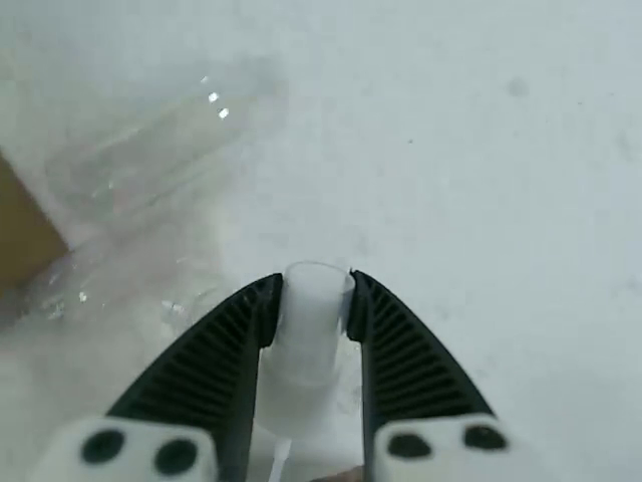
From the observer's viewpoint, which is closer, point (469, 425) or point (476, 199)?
point (469, 425)

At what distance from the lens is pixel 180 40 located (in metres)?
0.218

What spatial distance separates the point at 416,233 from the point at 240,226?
0.307 feet

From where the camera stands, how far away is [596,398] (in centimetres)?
26.4

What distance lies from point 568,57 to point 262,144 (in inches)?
5.90

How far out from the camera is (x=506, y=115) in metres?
0.219

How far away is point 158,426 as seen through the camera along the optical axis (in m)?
0.077

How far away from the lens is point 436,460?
7.1 centimetres

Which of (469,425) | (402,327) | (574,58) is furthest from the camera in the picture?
(574,58)

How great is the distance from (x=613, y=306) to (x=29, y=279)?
1.066 feet

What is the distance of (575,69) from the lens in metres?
0.211

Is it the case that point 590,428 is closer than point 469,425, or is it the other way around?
point 469,425

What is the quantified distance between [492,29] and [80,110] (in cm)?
20.4

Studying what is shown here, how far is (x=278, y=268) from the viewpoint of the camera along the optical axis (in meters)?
0.245

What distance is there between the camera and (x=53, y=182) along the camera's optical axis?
23.9 cm

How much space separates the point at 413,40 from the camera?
0.212m

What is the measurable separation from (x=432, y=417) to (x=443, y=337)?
0.578 feet

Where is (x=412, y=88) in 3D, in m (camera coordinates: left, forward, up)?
(-0.040, 0.218, 0.073)

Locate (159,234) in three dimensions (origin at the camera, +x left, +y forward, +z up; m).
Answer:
(0.091, 0.244, 0.004)

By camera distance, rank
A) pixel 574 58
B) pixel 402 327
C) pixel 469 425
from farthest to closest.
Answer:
1. pixel 574 58
2. pixel 402 327
3. pixel 469 425

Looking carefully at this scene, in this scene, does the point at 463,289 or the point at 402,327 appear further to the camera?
the point at 463,289

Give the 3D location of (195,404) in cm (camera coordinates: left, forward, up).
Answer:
(2.6, 8.7, -3.1)

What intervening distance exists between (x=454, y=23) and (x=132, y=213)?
18.6 cm
